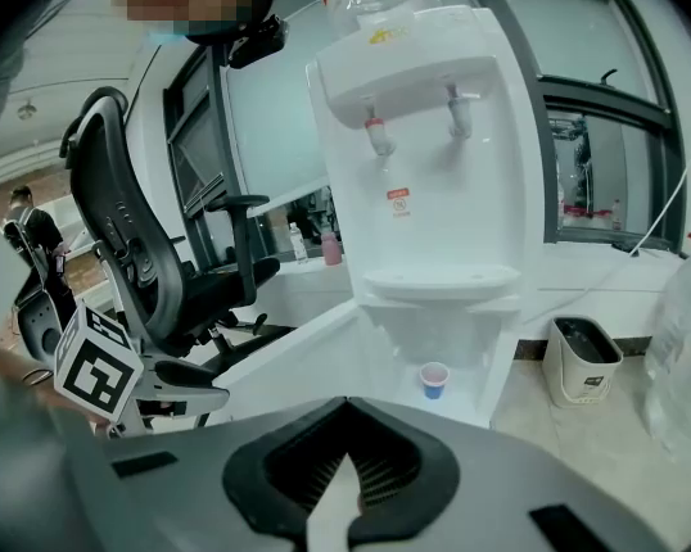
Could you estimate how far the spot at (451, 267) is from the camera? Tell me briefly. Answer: 0.273 m or so.
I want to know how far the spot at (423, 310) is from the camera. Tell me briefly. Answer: Approximately 0.293 m.
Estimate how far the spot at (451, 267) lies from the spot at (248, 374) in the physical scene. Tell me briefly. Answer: Just about 0.336 m.
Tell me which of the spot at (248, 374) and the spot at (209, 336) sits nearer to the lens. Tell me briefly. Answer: It looks like the spot at (248, 374) is nearer.
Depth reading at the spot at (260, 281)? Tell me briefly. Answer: Roughly 0.697 m.
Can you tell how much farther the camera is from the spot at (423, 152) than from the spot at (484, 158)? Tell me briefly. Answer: By about 0.037 m.
